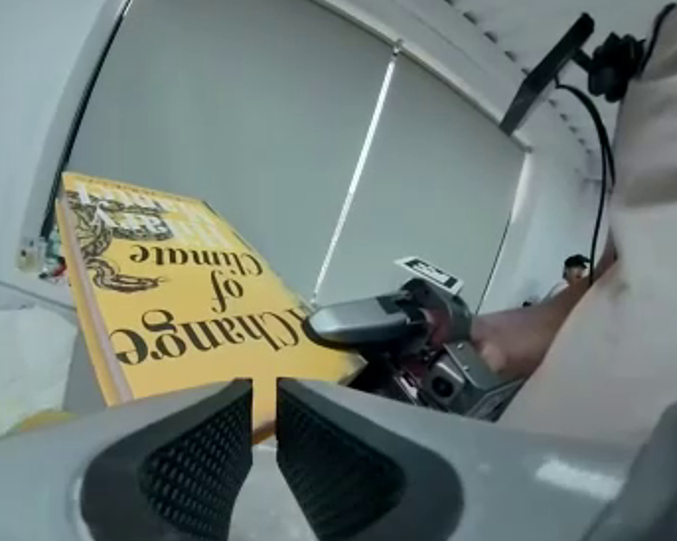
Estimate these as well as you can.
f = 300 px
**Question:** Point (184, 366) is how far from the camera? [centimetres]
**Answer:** 12.0

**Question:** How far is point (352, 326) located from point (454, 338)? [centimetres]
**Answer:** 9.1

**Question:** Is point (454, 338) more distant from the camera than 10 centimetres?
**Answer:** yes

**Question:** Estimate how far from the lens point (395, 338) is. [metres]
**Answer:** 0.226

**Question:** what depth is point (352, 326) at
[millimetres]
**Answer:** 204

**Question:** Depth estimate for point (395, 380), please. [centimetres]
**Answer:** 21.7

